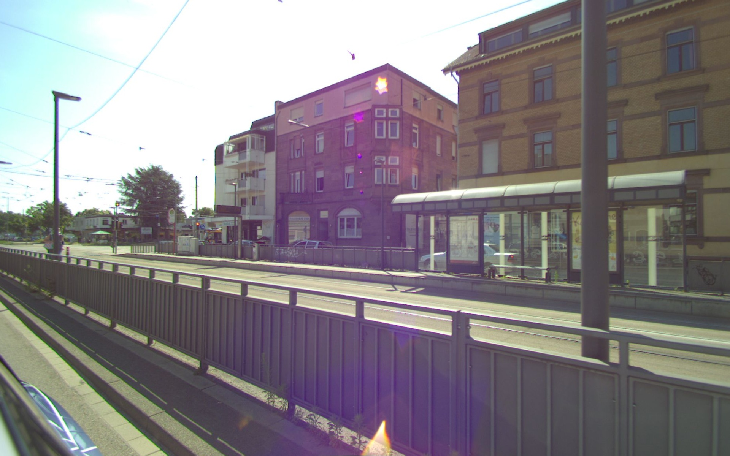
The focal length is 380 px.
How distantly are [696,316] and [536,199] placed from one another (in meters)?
4.29

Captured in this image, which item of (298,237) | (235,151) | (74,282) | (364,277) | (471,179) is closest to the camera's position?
(74,282)

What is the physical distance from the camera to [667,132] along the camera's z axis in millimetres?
17836

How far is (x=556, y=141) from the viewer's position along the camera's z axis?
826 inches

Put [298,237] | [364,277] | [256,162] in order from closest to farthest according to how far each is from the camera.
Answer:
1. [364,277]
2. [298,237]
3. [256,162]

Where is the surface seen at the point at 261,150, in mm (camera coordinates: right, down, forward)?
(-10159, -7684, 39270)

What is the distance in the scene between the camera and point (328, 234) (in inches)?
1369

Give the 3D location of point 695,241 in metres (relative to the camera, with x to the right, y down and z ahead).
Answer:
(15.14, 0.64, 17.07)

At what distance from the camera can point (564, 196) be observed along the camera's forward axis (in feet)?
33.5

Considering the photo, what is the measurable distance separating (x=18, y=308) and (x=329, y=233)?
2561cm

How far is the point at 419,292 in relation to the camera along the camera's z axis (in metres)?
12.0

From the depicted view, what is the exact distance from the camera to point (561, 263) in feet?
64.4

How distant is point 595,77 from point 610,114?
0.18 m

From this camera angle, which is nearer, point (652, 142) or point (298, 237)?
point (652, 142)

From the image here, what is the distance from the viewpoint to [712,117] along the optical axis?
16812mm

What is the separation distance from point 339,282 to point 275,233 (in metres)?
24.8

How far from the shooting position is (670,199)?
33.4 feet

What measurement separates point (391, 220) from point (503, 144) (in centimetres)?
977

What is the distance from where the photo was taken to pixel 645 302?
8.63 meters

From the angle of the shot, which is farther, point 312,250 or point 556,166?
point 556,166

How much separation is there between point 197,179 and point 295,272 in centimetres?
3116

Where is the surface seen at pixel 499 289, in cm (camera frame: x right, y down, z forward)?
(400, 174, 1081)

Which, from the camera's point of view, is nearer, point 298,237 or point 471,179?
point 471,179
